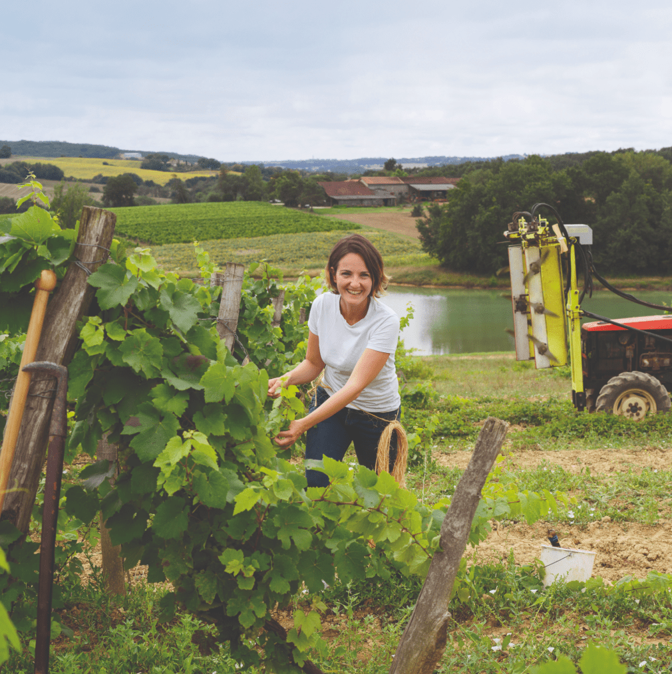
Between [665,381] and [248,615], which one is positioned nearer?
[248,615]

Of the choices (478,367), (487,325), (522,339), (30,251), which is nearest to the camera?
(30,251)

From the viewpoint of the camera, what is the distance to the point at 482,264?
42188mm

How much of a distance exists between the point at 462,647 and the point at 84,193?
4918 cm

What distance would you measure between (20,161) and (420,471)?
236 feet

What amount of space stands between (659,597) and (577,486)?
1.86 meters

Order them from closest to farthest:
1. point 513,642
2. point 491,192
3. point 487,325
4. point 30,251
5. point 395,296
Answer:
point 30,251 < point 513,642 < point 487,325 < point 395,296 < point 491,192

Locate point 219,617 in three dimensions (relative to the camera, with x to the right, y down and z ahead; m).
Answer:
(-0.40, 0.96, 2.03)

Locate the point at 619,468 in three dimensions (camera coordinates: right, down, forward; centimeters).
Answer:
(253, 118, 534)

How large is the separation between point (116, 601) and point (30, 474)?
4.50 feet

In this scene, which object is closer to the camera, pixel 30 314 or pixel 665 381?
pixel 30 314

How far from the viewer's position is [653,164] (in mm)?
47406

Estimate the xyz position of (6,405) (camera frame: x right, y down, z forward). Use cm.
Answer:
(-154, 32, 279)

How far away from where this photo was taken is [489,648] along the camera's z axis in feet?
8.30

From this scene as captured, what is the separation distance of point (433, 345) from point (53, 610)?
20.4 meters

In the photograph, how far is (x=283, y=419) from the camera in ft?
8.89

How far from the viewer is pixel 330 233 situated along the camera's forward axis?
59.0 metres

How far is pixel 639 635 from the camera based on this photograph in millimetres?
2633

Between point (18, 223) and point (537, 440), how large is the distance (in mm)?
6052

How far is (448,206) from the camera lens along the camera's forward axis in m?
46.0

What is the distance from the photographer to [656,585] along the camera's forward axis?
285cm

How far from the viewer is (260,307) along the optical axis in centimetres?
589

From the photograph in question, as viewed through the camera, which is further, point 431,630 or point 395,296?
point 395,296
